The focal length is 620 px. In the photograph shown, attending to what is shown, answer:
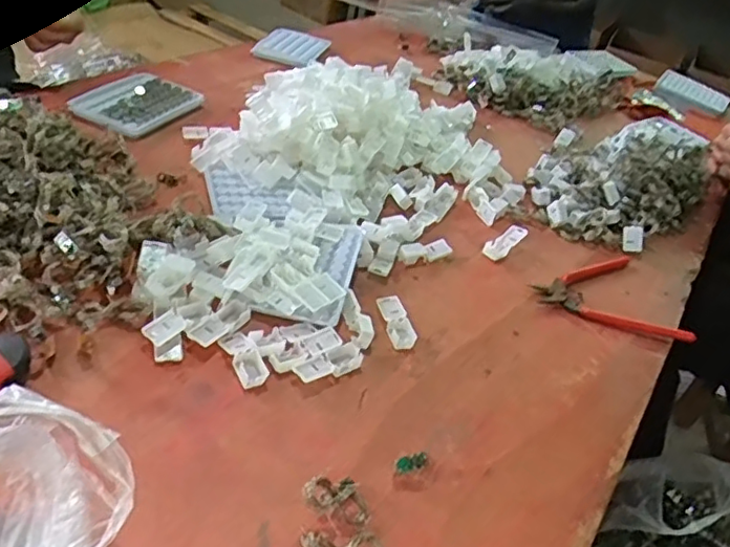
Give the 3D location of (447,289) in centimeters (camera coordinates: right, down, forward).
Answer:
(7.6, 1.5, 57.7)

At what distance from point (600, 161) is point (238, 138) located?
429mm

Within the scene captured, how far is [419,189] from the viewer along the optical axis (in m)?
0.692

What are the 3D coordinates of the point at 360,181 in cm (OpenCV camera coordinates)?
(-0.5, -9.7, 65.8)

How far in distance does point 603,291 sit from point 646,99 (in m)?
0.637

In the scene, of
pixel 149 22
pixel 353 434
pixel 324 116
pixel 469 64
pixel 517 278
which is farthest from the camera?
pixel 149 22

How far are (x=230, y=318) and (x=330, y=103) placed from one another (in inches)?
12.29

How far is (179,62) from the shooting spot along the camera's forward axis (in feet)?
2.750

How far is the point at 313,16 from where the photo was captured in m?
2.587

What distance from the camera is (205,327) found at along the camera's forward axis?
1.547 ft

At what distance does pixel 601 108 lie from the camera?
3.220 ft

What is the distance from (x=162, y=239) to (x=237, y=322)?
0.367 ft

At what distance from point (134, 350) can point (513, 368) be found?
0.298m

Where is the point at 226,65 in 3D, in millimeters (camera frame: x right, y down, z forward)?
(-194, -291, 871)

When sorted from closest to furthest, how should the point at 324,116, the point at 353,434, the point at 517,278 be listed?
the point at 353,434
the point at 517,278
the point at 324,116

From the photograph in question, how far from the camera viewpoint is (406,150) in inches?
28.02

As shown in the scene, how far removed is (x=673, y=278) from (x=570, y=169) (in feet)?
0.584

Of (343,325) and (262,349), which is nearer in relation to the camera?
(262,349)

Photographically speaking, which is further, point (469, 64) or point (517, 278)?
point (469, 64)

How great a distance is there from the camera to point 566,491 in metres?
0.425

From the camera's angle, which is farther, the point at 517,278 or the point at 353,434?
the point at 517,278

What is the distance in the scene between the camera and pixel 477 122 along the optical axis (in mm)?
870

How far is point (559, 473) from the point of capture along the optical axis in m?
0.437
